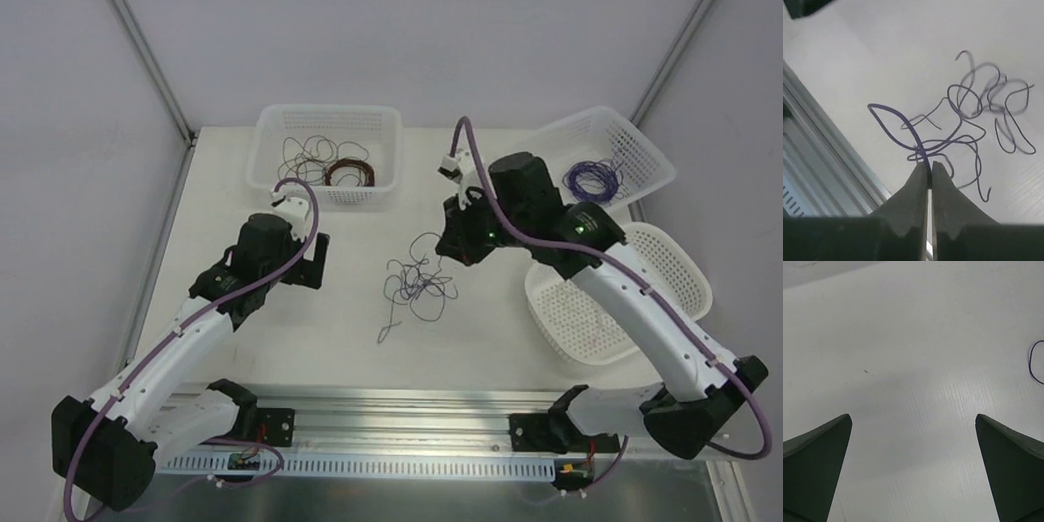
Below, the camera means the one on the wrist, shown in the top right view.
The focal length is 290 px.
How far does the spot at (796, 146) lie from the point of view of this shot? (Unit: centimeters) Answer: 51.0 centimeters
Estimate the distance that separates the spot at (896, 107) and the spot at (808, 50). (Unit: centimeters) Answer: 19.0 centimeters
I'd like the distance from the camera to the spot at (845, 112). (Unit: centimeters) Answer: 48.5 centimeters
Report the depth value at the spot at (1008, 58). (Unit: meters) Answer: 0.410 meters
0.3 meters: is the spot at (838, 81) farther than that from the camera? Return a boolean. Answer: true
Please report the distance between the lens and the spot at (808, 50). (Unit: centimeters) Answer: 51.1 centimeters
